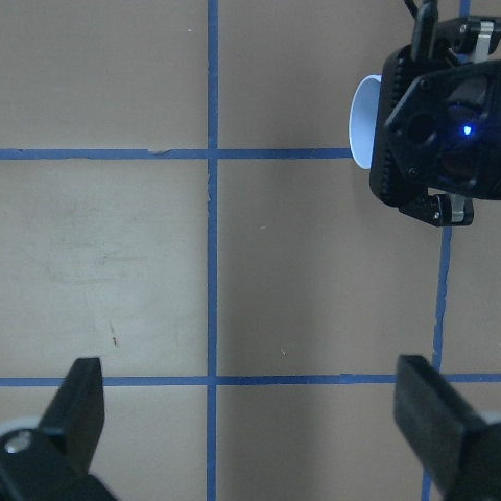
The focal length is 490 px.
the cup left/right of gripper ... right
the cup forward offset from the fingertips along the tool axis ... 0.30m
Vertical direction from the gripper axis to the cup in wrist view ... up
